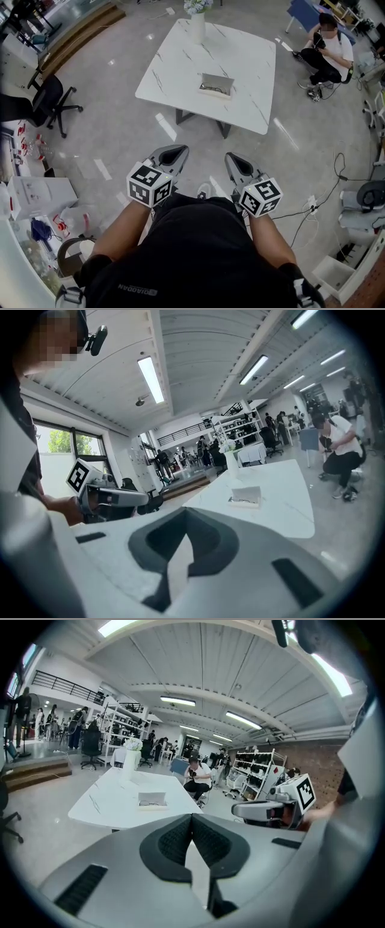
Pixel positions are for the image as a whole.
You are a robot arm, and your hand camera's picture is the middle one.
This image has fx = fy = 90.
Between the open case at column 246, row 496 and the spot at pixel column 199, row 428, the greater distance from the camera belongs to the spot at pixel column 199, row 428.
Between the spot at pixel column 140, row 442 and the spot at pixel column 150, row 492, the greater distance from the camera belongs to the spot at pixel column 140, row 442.
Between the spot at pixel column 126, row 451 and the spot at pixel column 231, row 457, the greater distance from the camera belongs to the spot at pixel column 126, row 451.
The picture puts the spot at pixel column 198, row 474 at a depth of 11.3 feet.
